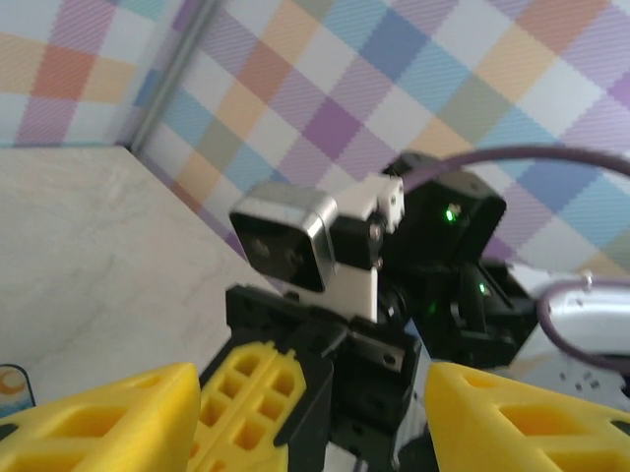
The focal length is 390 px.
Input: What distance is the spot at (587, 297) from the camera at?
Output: 29.5 cm
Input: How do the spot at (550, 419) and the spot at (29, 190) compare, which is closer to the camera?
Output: the spot at (550, 419)
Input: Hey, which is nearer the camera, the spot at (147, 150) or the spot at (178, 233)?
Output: the spot at (178, 233)
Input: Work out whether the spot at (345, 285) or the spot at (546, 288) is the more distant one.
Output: the spot at (546, 288)
